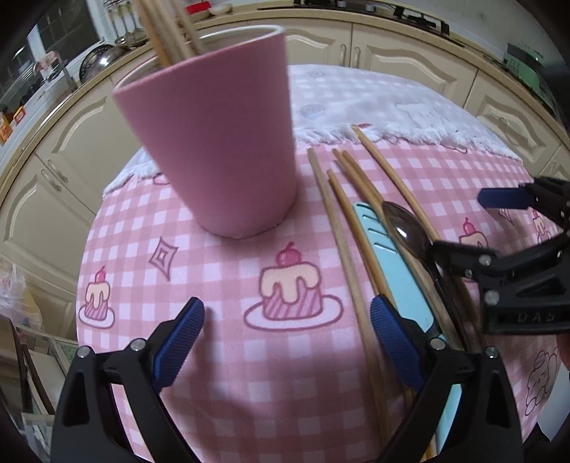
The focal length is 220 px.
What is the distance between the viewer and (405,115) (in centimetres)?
19.5

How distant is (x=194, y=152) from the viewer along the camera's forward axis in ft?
0.252

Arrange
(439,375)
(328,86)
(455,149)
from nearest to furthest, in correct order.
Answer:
(439,375)
(455,149)
(328,86)

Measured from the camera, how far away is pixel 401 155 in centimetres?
16.7

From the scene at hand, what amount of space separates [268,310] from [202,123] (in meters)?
0.099

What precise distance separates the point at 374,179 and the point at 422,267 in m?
0.076

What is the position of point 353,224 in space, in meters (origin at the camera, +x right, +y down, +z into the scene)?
(0.043, -0.009, 0.136)

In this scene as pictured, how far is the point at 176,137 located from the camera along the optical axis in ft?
0.226

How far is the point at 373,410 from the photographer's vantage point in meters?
0.087

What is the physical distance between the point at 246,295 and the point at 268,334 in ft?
0.085

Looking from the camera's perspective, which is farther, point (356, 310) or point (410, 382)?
point (356, 310)

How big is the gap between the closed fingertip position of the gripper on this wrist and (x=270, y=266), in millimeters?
20

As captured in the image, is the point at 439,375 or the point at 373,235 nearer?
the point at 439,375

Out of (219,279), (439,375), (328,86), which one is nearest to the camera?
(439,375)

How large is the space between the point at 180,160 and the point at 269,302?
0.287 feet

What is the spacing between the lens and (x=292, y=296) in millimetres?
122

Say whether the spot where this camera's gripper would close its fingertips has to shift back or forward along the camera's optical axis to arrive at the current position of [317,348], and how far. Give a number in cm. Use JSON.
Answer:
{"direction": "back", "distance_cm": 2.3}

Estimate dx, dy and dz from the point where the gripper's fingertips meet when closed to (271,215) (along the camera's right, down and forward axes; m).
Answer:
(-0.009, -0.049, 0.001)

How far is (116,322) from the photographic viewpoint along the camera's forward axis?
11.6cm

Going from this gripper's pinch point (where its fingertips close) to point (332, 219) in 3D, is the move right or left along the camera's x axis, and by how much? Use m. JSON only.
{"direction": "right", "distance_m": 0.030}

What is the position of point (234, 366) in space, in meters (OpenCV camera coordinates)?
(-0.029, 0.071, 0.105)

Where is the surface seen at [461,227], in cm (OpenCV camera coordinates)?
(13.8, -0.9, 13.2)

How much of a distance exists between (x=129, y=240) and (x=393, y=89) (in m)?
0.350

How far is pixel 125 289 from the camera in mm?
127

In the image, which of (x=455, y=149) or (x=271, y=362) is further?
(x=455, y=149)

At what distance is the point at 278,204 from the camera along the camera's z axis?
13.0 centimetres

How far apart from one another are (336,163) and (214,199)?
0.341ft
